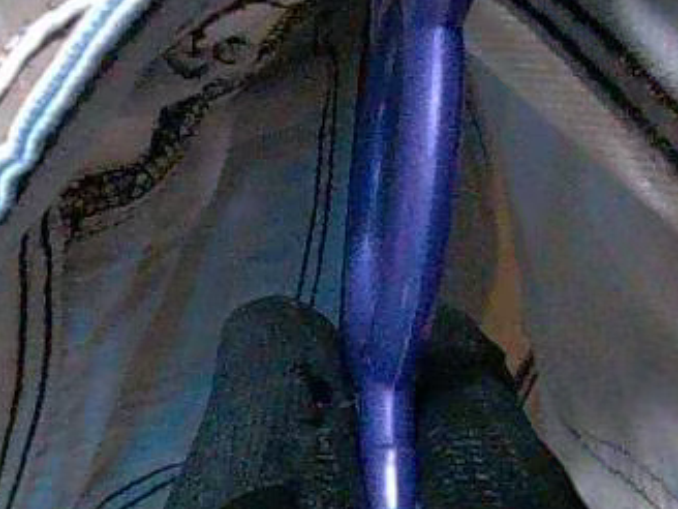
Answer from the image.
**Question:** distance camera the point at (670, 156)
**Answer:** 0.084 meters.

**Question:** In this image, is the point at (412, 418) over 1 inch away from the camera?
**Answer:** Yes.

